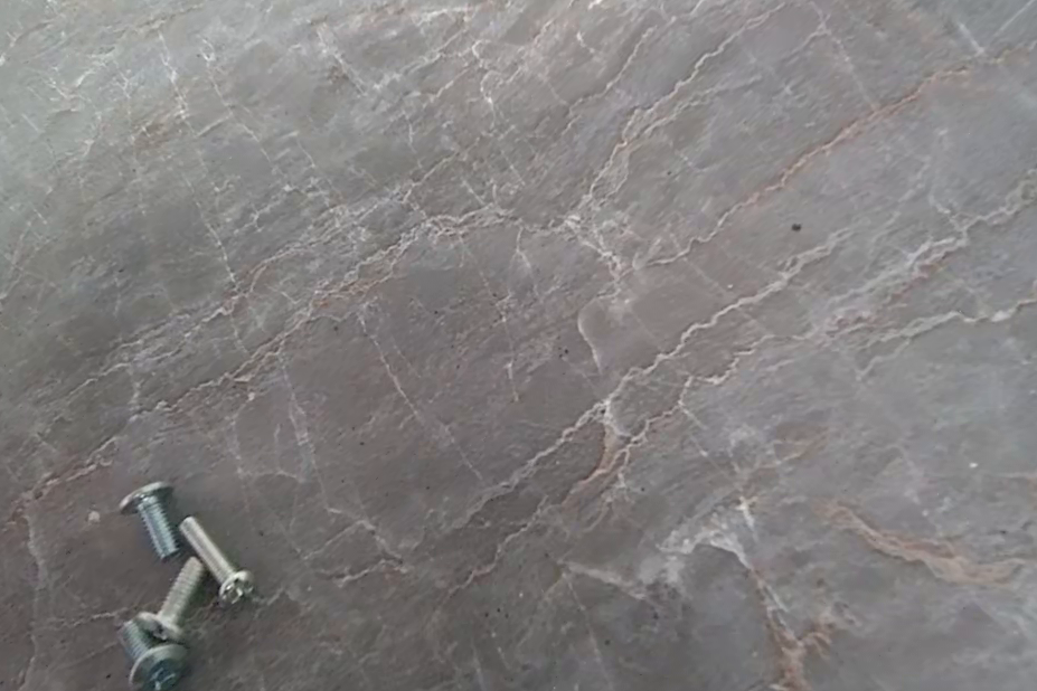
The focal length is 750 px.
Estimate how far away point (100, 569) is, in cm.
17.2
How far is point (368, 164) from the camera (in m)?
0.196
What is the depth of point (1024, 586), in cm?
12.8
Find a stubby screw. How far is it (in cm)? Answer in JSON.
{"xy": [225, 570], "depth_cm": 16.3}
